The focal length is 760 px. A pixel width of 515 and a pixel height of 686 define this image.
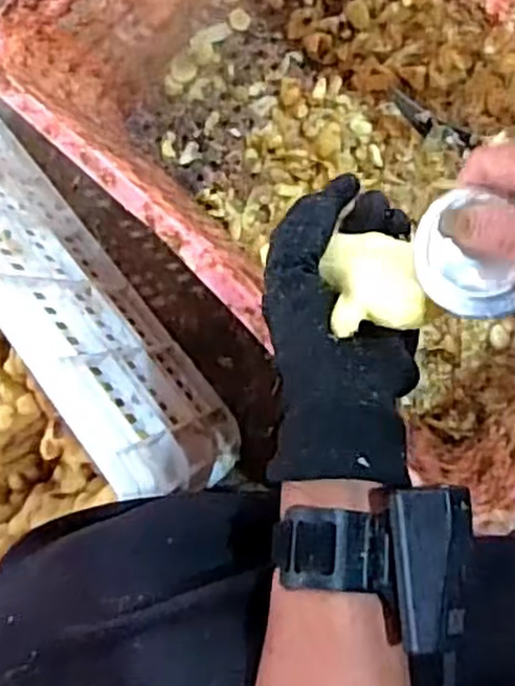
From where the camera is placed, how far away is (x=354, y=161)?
0.723 m

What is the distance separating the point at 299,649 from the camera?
35.8 cm

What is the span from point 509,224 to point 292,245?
11.5cm

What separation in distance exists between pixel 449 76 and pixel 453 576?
1.591 feet

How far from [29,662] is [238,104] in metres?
0.569

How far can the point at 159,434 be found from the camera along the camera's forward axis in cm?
64.1

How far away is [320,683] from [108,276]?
54.9cm

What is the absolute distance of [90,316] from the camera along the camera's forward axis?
0.702 metres

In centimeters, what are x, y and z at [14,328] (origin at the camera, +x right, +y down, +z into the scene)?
(-17.2, -1.4, 55.4)

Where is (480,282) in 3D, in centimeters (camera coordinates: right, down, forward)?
(10.4, -2.9, 34.3)

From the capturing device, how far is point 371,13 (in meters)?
0.716

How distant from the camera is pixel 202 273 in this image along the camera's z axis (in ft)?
1.727

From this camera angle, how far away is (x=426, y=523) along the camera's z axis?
1.131 feet

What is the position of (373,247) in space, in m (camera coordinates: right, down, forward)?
(0.061, -0.052, 0.391)

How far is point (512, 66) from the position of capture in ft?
2.016

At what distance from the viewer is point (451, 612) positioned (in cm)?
34.2
